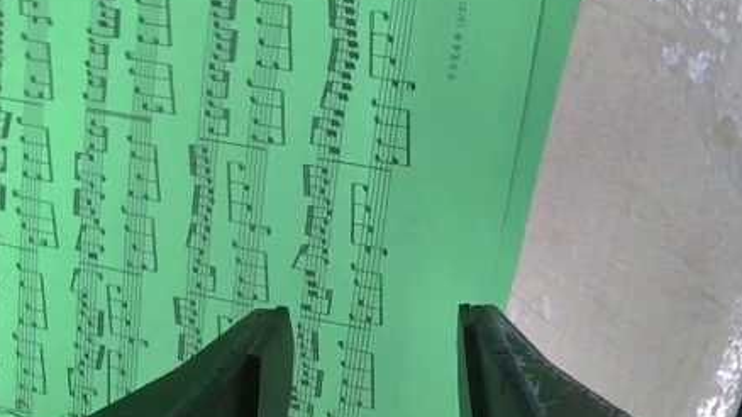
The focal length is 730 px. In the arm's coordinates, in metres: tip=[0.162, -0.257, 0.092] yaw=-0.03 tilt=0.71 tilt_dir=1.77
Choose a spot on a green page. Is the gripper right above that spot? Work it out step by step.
Green page: pixel (185, 48)
Going straight down, the gripper lands at: (437, 242)
Error right in the picture ~ -0.081 m
Error up in the picture ~ 0.060 m
Picture right, in the arm's axes = (cos(yaw), sin(yaw)) = (cos(-0.03), sin(-0.03)) = (1.000, -0.030)
Picture up, in the arm's axes = (-sin(yaw), cos(yaw)) = (0.030, 1.000)
Move = error right * picture right + error up * picture up = -0.081 * (1.000, -0.030) + 0.060 * (0.030, 1.000) = (-0.079, 0.062) m
Goal = tip + move = (0.162, -0.257) + (-0.079, 0.062) = (0.083, -0.195) m
Distance to move = sqrt((-0.079)**2 + 0.062**2) = 0.100 m
Lined up (within 0.02 m)? 0.100 >= 0.02, so no
